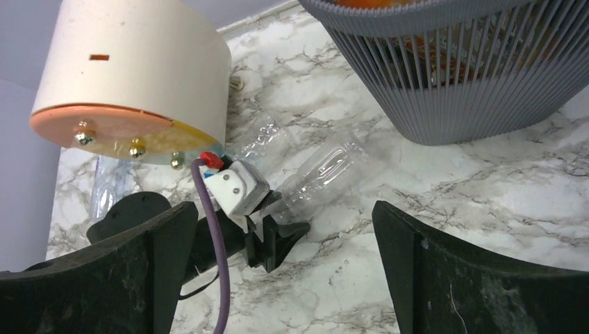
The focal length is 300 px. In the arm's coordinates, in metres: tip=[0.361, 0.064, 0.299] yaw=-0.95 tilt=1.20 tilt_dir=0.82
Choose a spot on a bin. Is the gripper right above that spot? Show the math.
Bin: at (471, 66)
Spot straight below the gripper: (385, 235)
Offset right in the picture ≈ 0.099 m
Offset up in the picture ≈ 0.083 m
Picture right, in the arm's axes = (cos(yaw), sin(yaw)) = (cos(-0.95), sin(-0.95)) = (0.582, -0.813)
Picture up, in the arm's axes = (-sin(yaw), cos(yaw)) = (0.813, 0.582)
Move = offset right * picture right + offset up * picture up = 0.099 * (0.582, -0.813) + 0.083 * (0.813, 0.582) = (0.125, -0.032) m
Target = tip + move = (0.361, 0.064) + (0.125, -0.032) = (0.486, 0.032) m
Length of the move = sqrt(0.125^2 + (-0.032)^2) = 0.129 m
Lined up (within 0.02 m)? 0.129 >= 0.02, so no
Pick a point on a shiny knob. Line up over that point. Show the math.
Shiny knob: at (85, 136)
Spot straight below the gripper: (385, 235)
Offset right in the picture ≈ -0.306 m
Offset up in the picture ≈ 0.117 m
Picture right, in the arm's axes = (cos(yaw), sin(yaw)) = (cos(-0.95), sin(-0.95)) = (0.582, -0.813)
Picture up, in the arm's axes = (-sin(yaw), cos(yaw)) = (0.813, 0.582)
Move = offset right * picture right + offset up * picture up = -0.306 * (0.582, -0.813) + 0.117 * (0.813, 0.582) = (-0.083, 0.317) m
Target = tip + move = (0.361, 0.064) + (-0.083, 0.317) = (0.278, 0.381) m
Length of the move = sqrt((-0.083)^2 + 0.317^2) = 0.328 m
Already lined up (within 0.02 m)? 0.328 >= 0.02, so no
